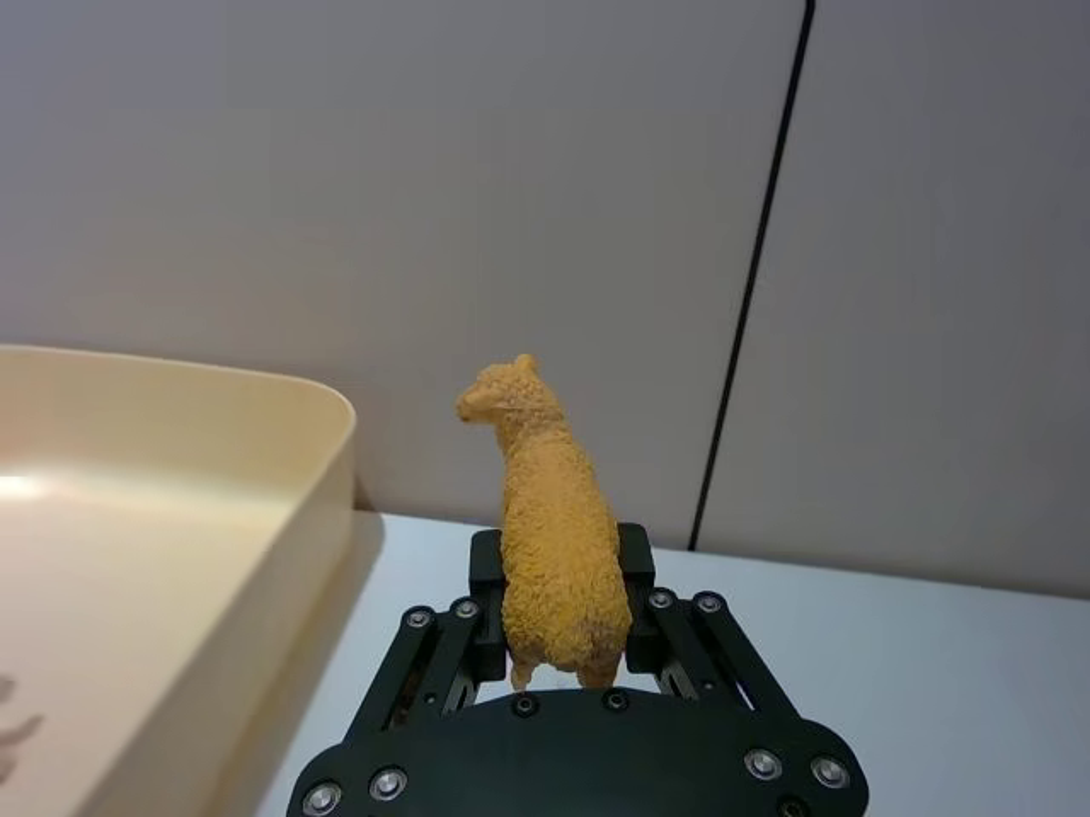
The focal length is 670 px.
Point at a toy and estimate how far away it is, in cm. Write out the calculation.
Position in the image: (566, 603)
Opposite edges: (502, 533), (611, 511)
Apparent size = √((611 - 502)² + (533 - 511)²) = 111 px
Physical size ≈ 2.7 cm
Distance from the camera = focal length · physical size / apparent size = 670 · 2.7 / 111 = 16.3 cm
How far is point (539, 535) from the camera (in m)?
0.159
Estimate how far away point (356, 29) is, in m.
0.276
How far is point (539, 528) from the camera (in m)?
0.160
